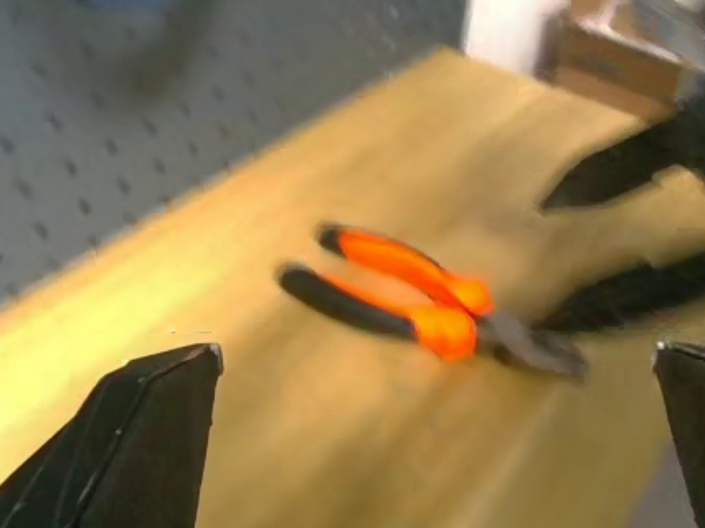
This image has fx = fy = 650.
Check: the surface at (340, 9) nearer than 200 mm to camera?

No

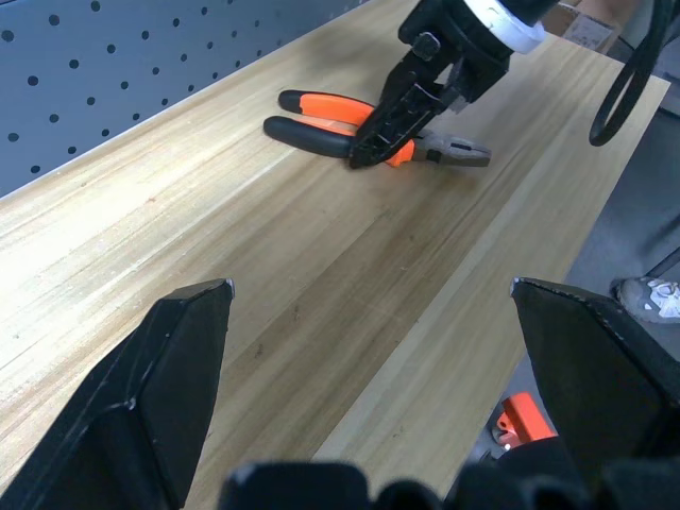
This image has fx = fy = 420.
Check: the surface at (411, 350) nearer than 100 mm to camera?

No

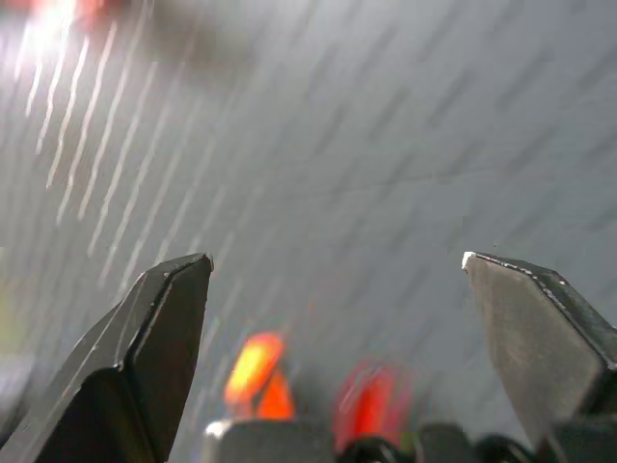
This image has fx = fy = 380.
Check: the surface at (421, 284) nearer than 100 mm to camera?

No

